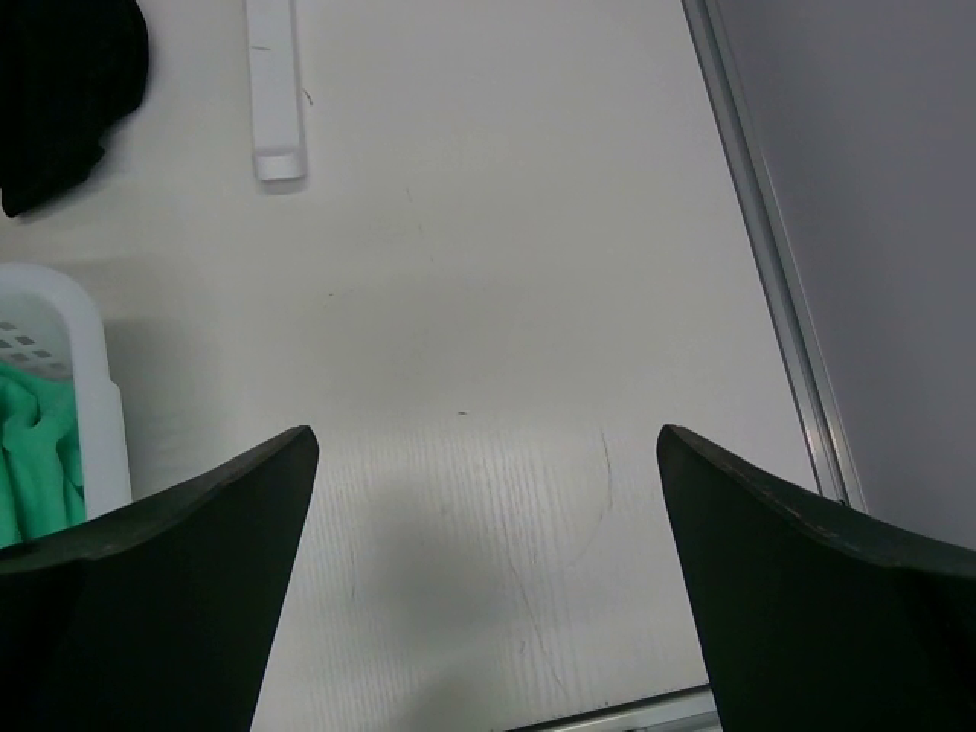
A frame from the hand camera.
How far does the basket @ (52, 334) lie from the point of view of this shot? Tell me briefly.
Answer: I'd say 28.9 cm.
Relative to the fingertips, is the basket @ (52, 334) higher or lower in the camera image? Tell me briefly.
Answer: The basket @ (52, 334) is higher in the camera image.
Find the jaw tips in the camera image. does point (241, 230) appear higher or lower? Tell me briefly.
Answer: In the camera image, point (241, 230) appears higher than the jaw tips.
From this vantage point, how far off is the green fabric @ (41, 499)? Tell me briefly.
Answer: I'd say 26.9 cm.
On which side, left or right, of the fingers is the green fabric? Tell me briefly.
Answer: The green fabric? left.
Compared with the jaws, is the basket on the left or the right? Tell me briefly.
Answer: Pretty sure it's left.
